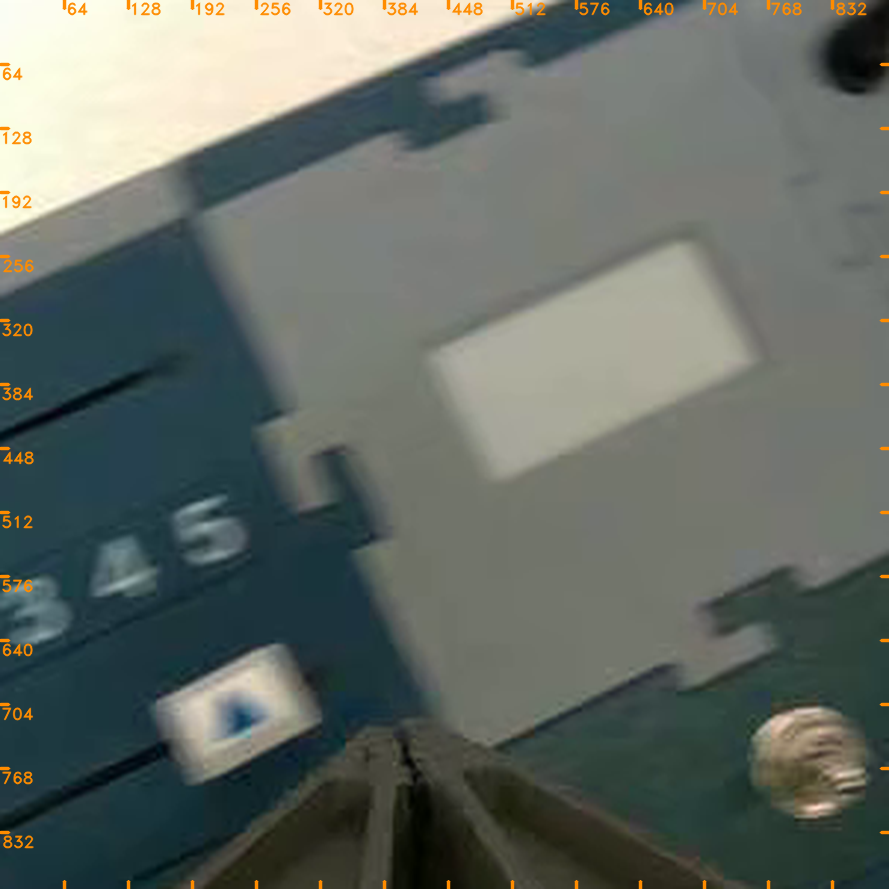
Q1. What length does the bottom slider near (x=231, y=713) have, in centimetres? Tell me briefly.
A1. A ruler laid along the bottom slider near (x=231, y=713) would read about 2 cm.

